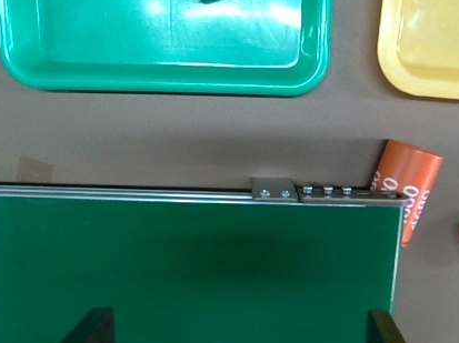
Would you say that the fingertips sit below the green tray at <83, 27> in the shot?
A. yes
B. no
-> A
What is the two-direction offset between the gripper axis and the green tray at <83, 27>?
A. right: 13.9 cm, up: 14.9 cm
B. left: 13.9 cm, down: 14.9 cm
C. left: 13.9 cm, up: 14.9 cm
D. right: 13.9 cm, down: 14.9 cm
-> C
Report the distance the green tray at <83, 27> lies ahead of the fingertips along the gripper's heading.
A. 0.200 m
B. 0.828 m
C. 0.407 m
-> A
